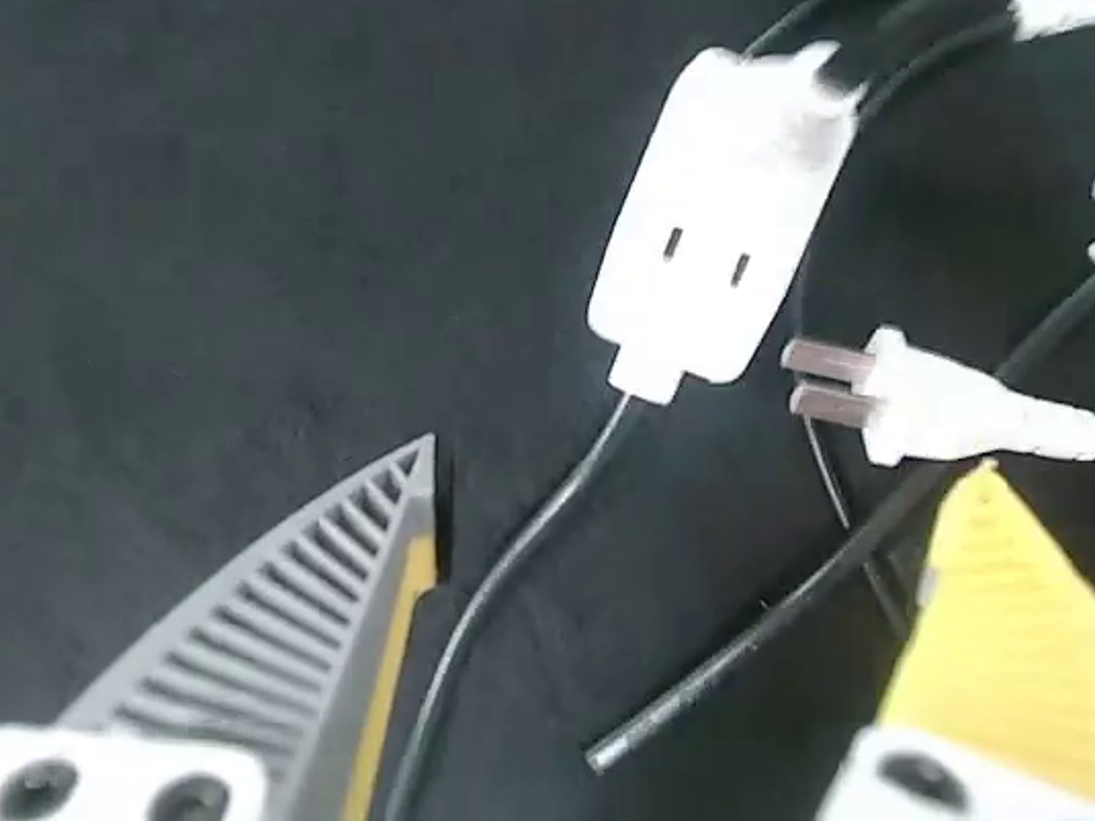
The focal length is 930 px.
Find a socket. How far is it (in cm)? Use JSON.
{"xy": [709, 228], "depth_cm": 15.5}
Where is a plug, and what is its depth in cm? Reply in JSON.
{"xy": [926, 408], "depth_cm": 16.1}
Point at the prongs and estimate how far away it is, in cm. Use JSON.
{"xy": [834, 406], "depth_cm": 16.3}
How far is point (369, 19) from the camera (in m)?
0.177
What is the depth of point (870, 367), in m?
0.164
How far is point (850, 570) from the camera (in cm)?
17.6
